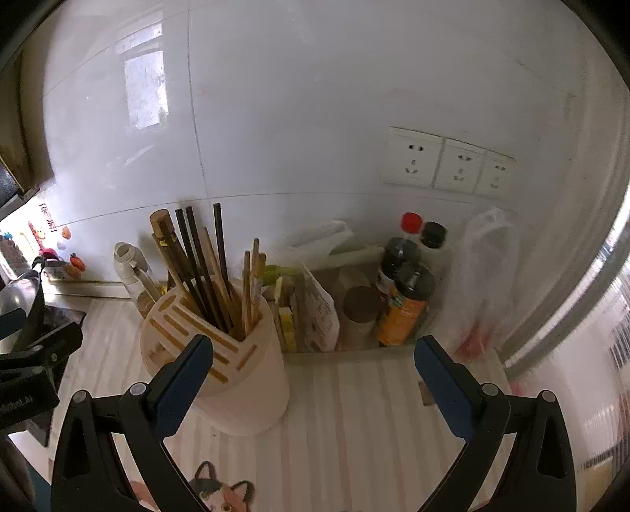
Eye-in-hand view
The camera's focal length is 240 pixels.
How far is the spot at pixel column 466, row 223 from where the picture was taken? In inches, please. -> 14.9in
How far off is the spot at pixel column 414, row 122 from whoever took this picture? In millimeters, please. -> 267mm
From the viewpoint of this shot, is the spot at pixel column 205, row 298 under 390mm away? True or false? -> true
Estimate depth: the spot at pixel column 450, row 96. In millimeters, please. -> 232mm
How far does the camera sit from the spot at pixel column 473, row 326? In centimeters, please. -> 32.1cm
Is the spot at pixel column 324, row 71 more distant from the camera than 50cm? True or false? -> false
